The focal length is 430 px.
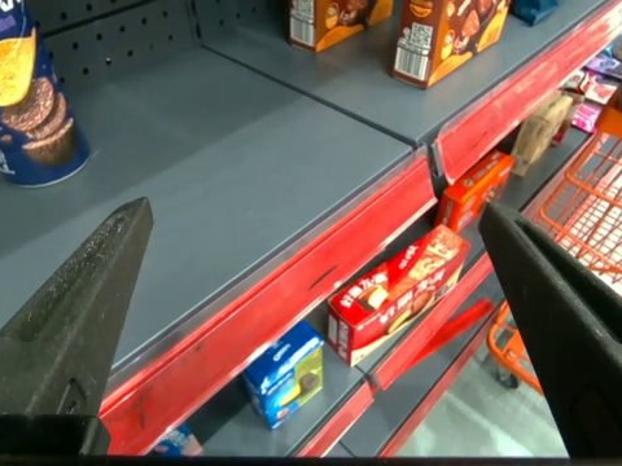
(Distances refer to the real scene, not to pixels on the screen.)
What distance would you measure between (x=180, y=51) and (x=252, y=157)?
20.8 centimetres

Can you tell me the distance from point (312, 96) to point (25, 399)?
1.163 ft

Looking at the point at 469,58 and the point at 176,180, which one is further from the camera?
the point at 469,58

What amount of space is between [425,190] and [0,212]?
0.30m

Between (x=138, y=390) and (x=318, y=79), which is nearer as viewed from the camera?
(x=138, y=390)

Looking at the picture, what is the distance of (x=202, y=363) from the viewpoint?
22.4 cm

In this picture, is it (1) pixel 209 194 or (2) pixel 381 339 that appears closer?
(1) pixel 209 194

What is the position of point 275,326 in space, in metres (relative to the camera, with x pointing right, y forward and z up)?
(-0.022, 0.253, -0.056)

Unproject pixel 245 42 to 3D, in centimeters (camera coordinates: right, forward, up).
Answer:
(-7.2, 46.0, 20.7)

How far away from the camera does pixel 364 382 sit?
594mm

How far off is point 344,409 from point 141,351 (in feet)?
1.37

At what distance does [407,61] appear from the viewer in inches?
14.96

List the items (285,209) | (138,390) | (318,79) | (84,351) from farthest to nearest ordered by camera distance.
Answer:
(318,79) > (285,209) > (138,390) > (84,351)

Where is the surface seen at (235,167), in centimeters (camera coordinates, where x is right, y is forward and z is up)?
(-5.6, 31.0, 4.8)

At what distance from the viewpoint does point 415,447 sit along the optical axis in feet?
2.71

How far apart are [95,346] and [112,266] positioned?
0.059ft

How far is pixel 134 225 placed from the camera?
0.11 metres

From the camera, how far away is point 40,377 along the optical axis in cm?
6.7

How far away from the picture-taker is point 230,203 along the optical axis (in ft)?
0.93

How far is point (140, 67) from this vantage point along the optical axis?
16.47 inches

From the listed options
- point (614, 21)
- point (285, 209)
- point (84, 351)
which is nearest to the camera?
point (84, 351)

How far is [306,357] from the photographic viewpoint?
20.54 inches

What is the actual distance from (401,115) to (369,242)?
122mm
